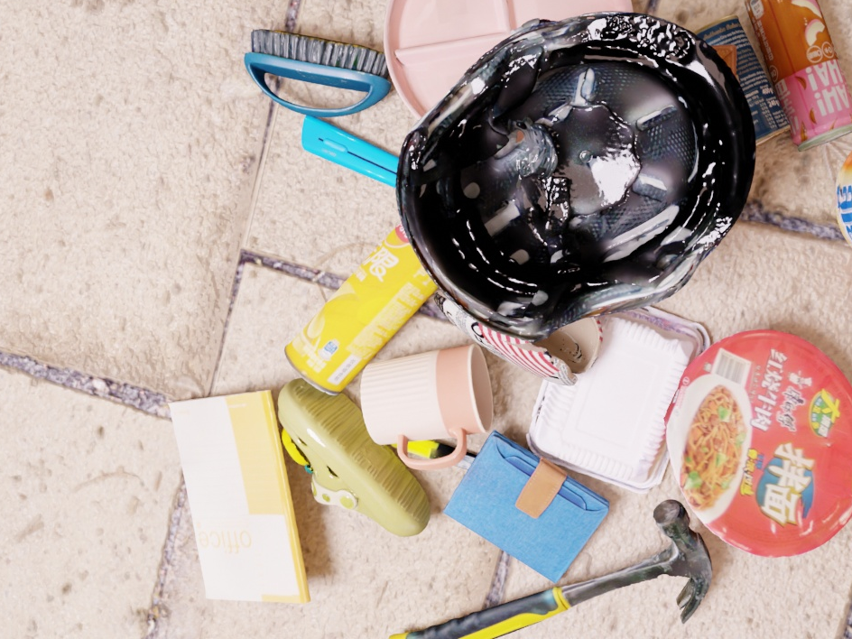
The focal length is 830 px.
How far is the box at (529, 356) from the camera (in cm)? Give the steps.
Edge pixels: (438, 307), (602, 337)
True size across the view ~ 15.1 cm
Apparent size = sqrt((602 - 438)**2 + (337 - 307)**2) = 167 px
Depth = focal length * true size / apparent size = 830 * 15.1 / 167 = 75.0 cm
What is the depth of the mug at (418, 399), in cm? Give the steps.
Edge pixels: (360, 407), (493, 407)
True size across the view ~ 12.3 cm
Apparent size = 493 - 360 = 133 px
Depth = focal length * true size / apparent size = 830 * 12.3 / 133 = 76.8 cm
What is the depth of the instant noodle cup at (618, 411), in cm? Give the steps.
Edge pixels: (652, 307), (593, 478)
True size across the view ~ 16.8 cm
Apparent size = sqrt((652 - 593)**2 + (478 - 307)**2) = 181 px
Depth = focal length * true size / apparent size = 830 * 16.8 / 181 = 77.0 cm
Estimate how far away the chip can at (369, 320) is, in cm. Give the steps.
Edge pixels: (416, 256), (302, 378)
True size across the view ~ 15.7 cm
Apparent size = sqrt((416 - 302)**2 + (378 - 256)**2) = 167 px
Depth = focal length * true size / apparent size = 830 * 15.7 / 167 = 78.0 cm
